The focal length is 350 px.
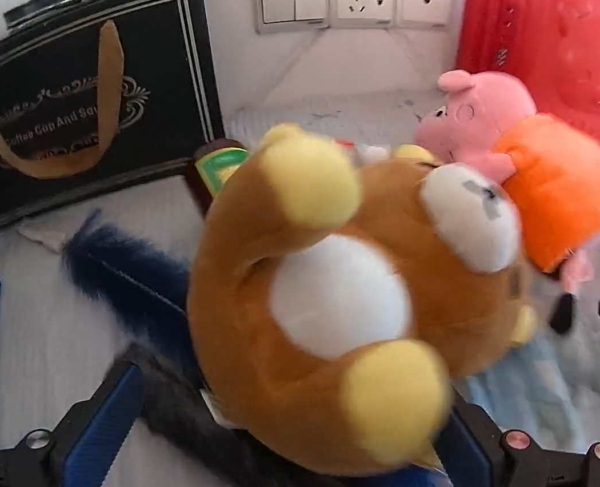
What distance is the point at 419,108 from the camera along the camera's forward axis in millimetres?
322

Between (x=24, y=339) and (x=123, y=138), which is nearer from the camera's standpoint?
(x=24, y=339)

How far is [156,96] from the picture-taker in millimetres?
239

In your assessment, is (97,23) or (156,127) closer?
(97,23)

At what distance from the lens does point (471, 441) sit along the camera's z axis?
6.9 cm

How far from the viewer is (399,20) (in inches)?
12.59

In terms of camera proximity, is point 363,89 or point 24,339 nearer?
point 24,339

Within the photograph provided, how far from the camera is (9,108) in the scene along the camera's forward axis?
196mm

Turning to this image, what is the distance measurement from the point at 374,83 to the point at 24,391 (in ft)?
1.431

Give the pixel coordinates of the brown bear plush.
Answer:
(332, 294)

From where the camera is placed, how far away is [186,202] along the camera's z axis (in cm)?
24.9

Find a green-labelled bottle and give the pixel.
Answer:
[218, 167]

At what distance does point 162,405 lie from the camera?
143 millimetres

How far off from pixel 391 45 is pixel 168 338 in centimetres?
36.7

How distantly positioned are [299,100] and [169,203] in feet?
0.596

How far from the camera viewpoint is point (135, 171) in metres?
0.276

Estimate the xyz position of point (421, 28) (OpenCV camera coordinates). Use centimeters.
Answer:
(14.2, -24.6, 32.9)

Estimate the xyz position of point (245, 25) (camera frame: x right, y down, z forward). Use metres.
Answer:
(-0.050, -0.220, 0.301)

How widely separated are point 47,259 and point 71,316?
0.069 m
